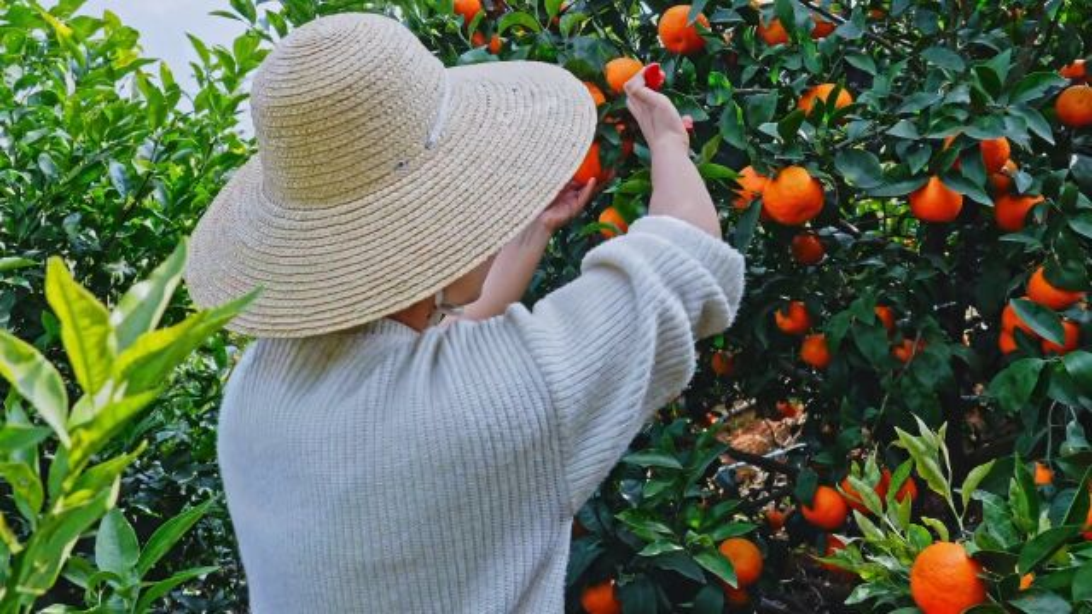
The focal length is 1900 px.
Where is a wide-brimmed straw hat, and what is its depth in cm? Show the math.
Position in the image: (379, 174)
Endpoints: (188, 277), (570, 75)
Size in the image = sqrt((570 - 188)^2 + (277 - 75)^2) = 432 px
True size ≈ 37.9 cm
Depth = focal length * true size / size in the image = 1900 * 37.9 / 432 = 166.7 cm
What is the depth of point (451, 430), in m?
1.58
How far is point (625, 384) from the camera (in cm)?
160.7
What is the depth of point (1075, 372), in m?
1.88
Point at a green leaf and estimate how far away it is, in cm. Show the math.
Position in the image: (171, 345)
Endpoints: (118, 379), (256, 290)
Size in the image = sqrt((256 - 118)^2 + (379 - 290)^2) = 164 px
True size ≈ 9.5 cm
Depth = focal length * true size / size in the image = 1900 * 9.5 / 164 = 110.1 cm
